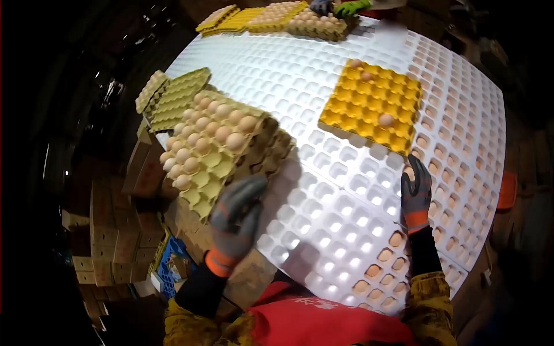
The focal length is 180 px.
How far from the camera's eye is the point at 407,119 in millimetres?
447

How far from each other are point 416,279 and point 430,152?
1.202 feet

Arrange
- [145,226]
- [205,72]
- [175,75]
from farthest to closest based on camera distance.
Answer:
[145,226], [175,75], [205,72]

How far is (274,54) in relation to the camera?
703 mm

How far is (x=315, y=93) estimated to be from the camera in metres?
0.581

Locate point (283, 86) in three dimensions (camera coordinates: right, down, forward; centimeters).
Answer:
(-4.5, -35.6, 62.9)

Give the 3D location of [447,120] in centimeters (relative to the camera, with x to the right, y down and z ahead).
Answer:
(53.0, -19.9, 42.4)

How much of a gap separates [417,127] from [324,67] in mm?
419

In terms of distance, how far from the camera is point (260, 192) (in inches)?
9.30

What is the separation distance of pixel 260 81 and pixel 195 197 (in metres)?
0.565

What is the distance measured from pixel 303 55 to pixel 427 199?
724 mm

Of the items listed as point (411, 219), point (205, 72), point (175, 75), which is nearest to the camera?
point (411, 219)

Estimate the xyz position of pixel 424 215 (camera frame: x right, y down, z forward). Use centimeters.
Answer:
(28.7, 8.4, 31.2)

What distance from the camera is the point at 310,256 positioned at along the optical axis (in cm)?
46.4

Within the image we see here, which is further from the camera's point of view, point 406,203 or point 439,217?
point 439,217

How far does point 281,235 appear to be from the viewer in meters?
0.507

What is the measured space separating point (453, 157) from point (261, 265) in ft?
5.303

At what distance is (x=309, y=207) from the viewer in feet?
1.779

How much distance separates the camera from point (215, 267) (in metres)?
0.237

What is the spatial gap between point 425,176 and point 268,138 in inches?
14.58

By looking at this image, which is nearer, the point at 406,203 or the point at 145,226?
the point at 406,203

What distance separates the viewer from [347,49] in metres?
0.598

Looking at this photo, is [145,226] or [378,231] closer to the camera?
[378,231]
